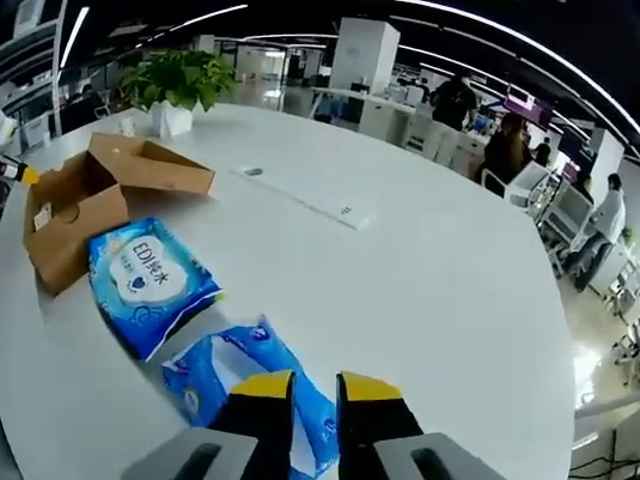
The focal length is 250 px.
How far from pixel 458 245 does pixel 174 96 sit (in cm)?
78.3

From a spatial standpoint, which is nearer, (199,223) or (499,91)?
(199,223)

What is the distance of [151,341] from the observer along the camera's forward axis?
15.4 cm

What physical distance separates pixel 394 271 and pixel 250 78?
6210 millimetres

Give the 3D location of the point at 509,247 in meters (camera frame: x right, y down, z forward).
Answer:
(0.414, 0.010, 0.444)

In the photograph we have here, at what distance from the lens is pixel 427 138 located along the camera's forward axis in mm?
2415

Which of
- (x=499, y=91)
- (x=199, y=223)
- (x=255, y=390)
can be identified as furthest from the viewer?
(x=499, y=91)

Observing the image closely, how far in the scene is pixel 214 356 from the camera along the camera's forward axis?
0.137m

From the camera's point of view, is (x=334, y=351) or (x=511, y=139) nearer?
(x=334, y=351)

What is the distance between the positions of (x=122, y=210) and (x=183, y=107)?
1.708 ft

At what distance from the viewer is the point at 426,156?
250.2 cm

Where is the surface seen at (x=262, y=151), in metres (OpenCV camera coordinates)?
(-0.144, -0.226, 0.605)

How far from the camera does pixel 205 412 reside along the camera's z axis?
0.108 meters

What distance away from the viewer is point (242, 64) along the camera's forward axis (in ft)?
15.399

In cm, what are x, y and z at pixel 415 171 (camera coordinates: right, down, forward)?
(27.5, -19.8, 67.7)

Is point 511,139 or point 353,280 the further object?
point 511,139

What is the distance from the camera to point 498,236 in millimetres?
471

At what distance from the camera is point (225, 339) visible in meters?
0.145

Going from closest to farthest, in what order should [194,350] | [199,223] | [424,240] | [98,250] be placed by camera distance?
1. [194,350]
2. [98,250]
3. [199,223]
4. [424,240]

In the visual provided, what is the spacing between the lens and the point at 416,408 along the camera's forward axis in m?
0.175

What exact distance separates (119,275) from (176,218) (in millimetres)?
158

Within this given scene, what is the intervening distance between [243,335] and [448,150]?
2.800 meters

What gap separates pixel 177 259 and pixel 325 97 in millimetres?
4144
